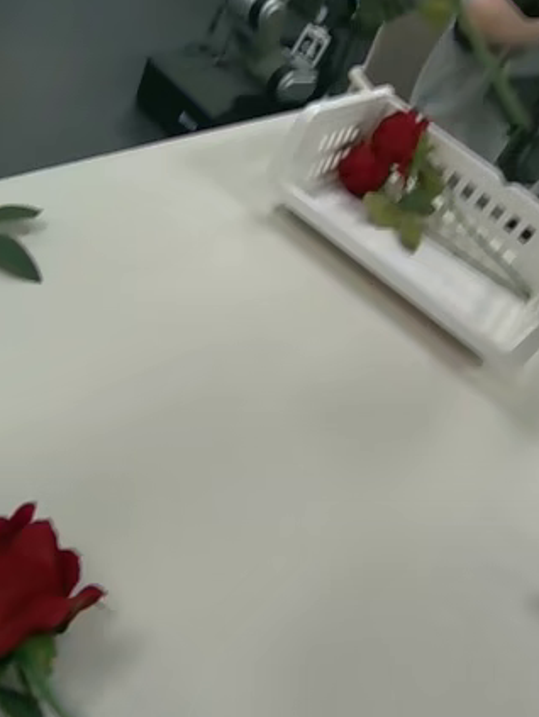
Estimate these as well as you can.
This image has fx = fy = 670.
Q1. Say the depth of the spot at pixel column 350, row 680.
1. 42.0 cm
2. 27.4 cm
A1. 1

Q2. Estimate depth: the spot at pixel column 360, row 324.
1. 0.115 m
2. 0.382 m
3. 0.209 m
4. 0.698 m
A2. 4

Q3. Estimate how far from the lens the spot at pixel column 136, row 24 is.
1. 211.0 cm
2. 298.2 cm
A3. 2

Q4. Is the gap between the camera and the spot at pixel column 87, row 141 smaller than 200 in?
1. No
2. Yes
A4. 2

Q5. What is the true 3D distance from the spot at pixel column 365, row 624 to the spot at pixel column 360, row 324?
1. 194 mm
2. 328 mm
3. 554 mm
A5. 2

